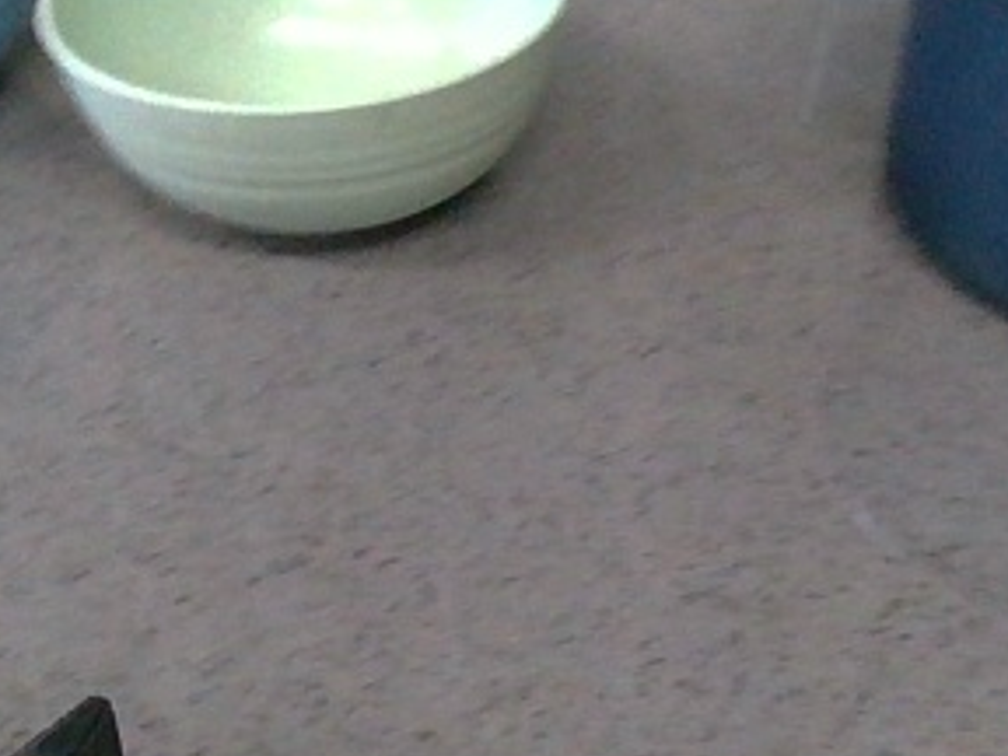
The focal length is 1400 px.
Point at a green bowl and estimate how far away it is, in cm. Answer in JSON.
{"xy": [309, 47], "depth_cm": 40.8}
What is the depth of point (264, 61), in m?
0.403
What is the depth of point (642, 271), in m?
0.353
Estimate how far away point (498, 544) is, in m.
0.282
